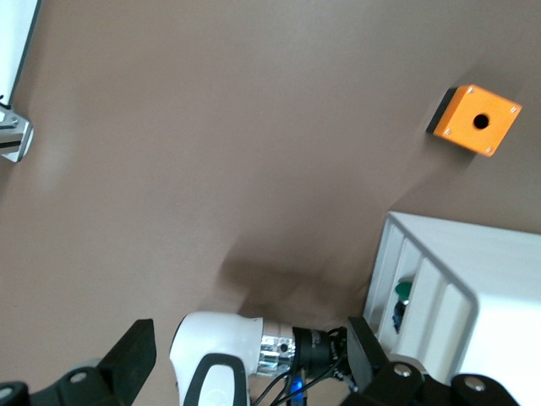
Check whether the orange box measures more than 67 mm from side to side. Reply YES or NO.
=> YES.
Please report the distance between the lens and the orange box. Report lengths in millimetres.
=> It's about 445 mm away.
